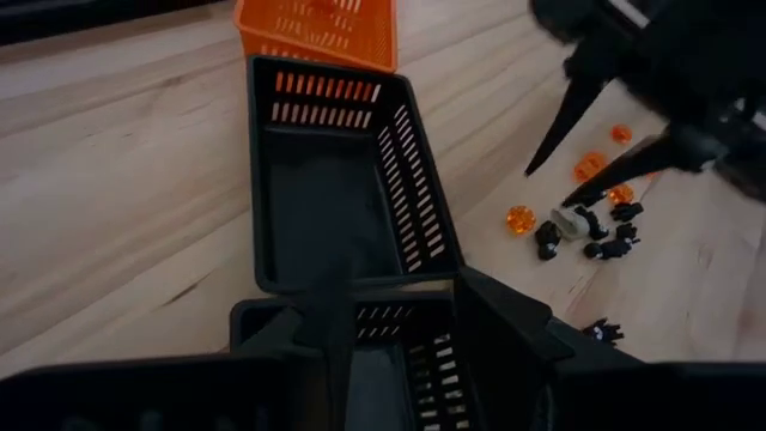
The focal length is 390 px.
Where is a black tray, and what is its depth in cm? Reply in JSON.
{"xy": [352, 222], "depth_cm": 27.0}
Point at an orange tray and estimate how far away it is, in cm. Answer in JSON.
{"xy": [339, 31], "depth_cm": 36.3}
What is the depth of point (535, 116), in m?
0.409
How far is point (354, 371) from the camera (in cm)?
22.2
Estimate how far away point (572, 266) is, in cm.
32.3
